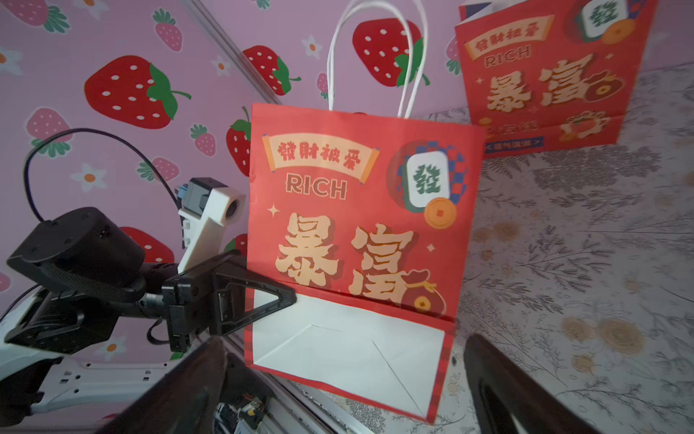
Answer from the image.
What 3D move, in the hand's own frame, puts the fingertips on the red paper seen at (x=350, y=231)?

0.2 in to the right, 1.1 in down and 5.2 in forward.

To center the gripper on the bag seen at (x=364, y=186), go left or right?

Right.

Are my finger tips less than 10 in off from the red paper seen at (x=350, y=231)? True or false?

True.

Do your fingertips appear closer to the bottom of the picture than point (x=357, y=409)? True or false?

False.

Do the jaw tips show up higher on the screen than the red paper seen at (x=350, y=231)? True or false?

False.

